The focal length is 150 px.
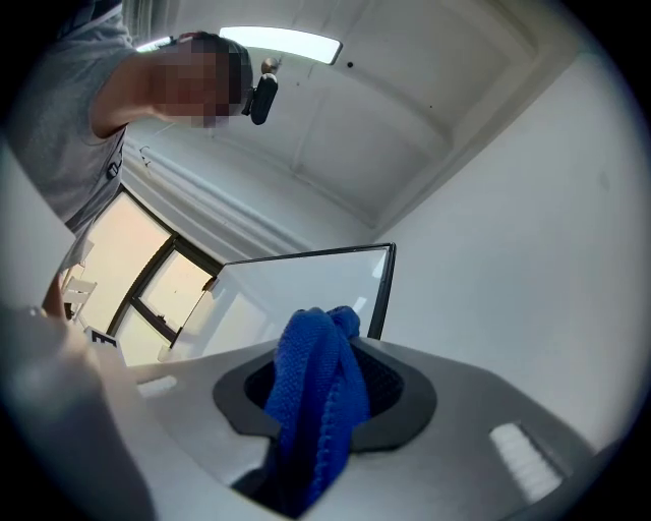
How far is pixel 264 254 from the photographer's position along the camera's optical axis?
1.433 metres

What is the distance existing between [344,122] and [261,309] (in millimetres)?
1972

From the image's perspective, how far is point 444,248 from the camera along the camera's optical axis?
0.604 m

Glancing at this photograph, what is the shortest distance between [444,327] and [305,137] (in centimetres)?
225.3

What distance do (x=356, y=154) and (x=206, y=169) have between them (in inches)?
78.44

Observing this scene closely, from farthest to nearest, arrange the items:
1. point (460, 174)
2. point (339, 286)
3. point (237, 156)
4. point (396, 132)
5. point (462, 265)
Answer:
point (237, 156), point (396, 132), point (460, 174), point (462, 265), point (339, 286)

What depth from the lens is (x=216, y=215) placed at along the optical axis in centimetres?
119.9

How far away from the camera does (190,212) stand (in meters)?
1.274

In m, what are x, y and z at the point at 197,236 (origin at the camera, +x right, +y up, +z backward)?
(-1.309, 0.238, -1.306)

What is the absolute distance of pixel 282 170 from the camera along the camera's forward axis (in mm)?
1927

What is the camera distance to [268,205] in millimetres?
1744

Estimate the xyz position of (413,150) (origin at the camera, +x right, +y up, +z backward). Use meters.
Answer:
(0.957, 1.197, -1.337)

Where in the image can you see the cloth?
[320, 398]

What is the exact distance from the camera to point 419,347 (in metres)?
0.466

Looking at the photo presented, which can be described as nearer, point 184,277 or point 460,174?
point 460,174

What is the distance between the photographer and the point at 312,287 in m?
0.407

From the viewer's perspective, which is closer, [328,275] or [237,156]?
[328,275]

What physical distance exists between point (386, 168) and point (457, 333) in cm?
184.5
